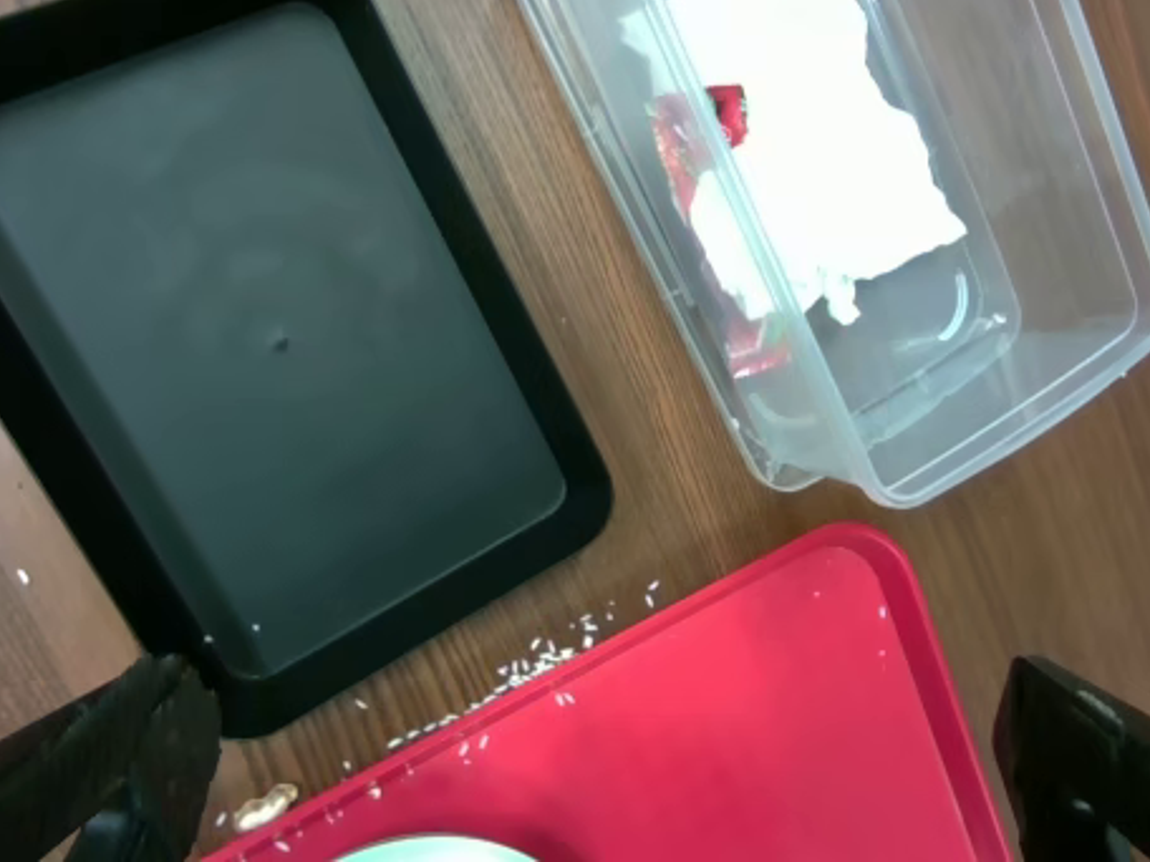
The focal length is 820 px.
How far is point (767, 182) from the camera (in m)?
0.39
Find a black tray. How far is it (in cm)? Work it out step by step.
Location: (147, 167)
Endpoints: (10, 431), (453, 169)
Span in the image = sqrt((453 - 10)**2 + (431 - 169)**2) = 515 px
Physical span ~ 20.3 cm
Distance = focal length * physical span / span in the image = 820 * 20.3 / 515 = 32.3 cm
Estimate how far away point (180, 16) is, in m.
0.33
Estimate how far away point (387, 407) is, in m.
0.36
